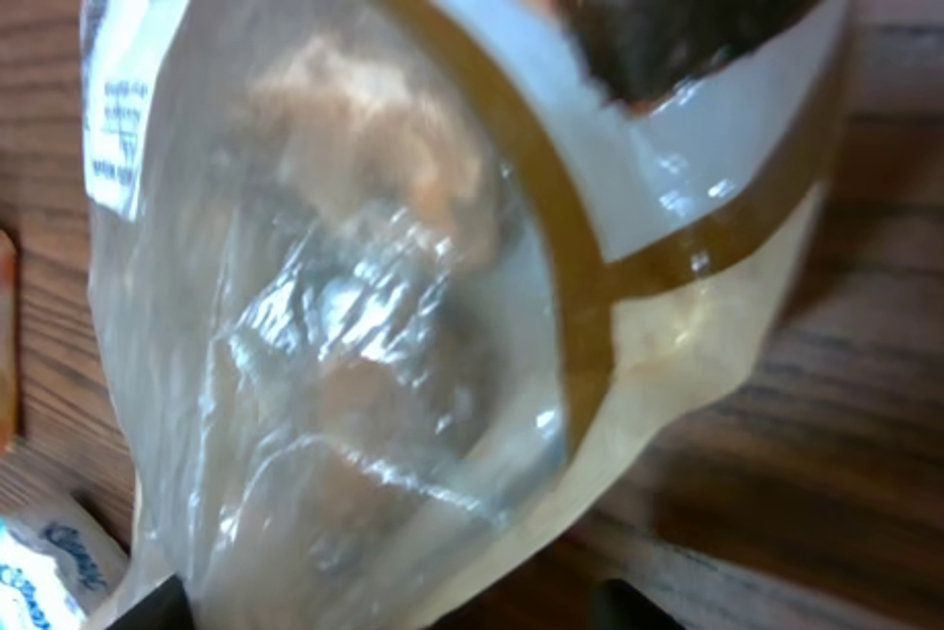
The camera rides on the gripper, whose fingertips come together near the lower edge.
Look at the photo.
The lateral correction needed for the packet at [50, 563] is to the left.
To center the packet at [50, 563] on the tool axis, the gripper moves 0.098 metres to the left and 0.049 metres down.
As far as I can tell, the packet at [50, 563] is 0.175 metres from the camera.
